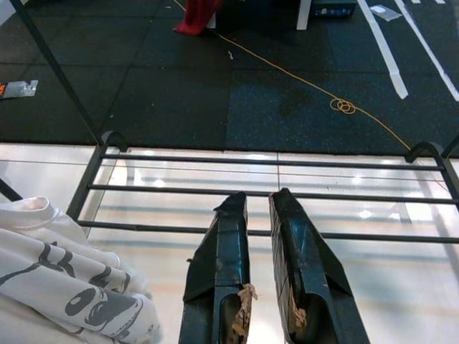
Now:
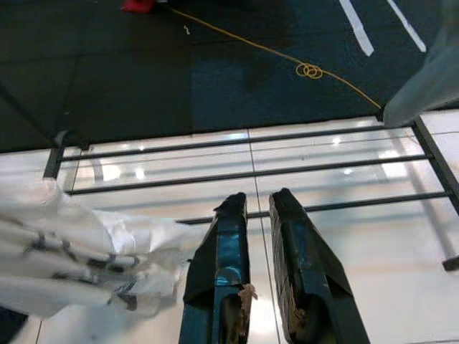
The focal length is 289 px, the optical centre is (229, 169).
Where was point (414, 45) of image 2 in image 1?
[448, 94]
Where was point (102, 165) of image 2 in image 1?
[138, 167]
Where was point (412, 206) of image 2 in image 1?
[434, 248]
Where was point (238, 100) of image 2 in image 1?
[271, 125]
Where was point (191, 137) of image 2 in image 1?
[223, 153]
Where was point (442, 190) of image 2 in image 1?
out of view
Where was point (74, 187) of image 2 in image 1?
[109, 183]
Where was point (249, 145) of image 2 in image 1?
[277, 168]
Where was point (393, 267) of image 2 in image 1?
[409, 308]
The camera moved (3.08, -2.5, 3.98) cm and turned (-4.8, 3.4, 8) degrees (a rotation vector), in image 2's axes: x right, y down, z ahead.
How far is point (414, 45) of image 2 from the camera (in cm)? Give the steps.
Same point in image 1: (448, 94)
Lens distortion: small
Without the rotation = (448, 94) rotated by (4.8, -3.4, -8) degrees = (414, 43)
Disparity in y = 43 - 45 = -2 px, too small to triangulate
Depth ≈ 107.6 cm
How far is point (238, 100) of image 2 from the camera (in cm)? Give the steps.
Same point in image 1: (271, 125)
Lens distortion: small
Without the rotation = (271, 125) rotated by (4.8, -3.4, -8) degrees = (246, 96)
Disparity in x = 246 - 238 = 8 px, too small to triangulate
Depth ≈ 97.3 cm
